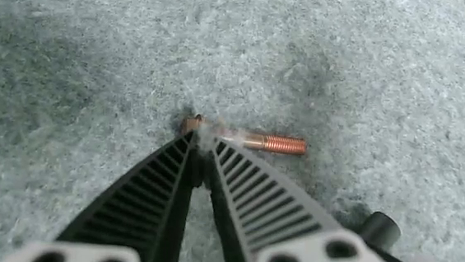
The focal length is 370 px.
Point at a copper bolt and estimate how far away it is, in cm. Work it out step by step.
Position in the image: (292, 146)
Edge pixels: (183, 122), (305, 149)
Size in the image = √((305 - 183)² + (149 - 122)²) = 125 px
Actual size ≈ 7.2 cm
Distance from the camera = focal length · actual size / size in the image = 370 · 7.2 / 125 = 21.3 cm
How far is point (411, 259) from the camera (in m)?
0.215
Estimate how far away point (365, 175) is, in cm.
22.6
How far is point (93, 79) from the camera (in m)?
0.199
